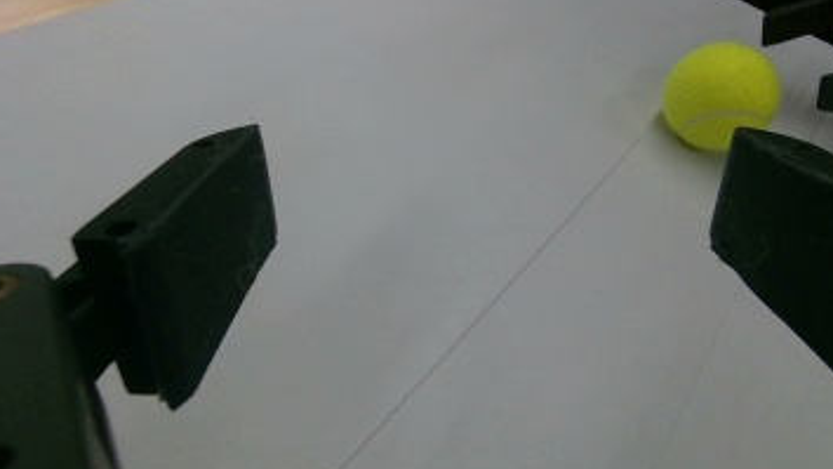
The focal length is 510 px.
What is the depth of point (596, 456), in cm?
20.3
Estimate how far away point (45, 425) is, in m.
0.043
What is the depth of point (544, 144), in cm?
31.1
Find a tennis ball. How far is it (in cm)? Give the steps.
Location: (723, 83)
Opposite edges: (722, 43), (722, 149)
Apparent size = 149 - 43 = 106 px
Physical size ≈ 6.3 cm
Distance from the camera = focal length * physical size / apparent size = 510 * 6.3 / 106 = 30.3 cm
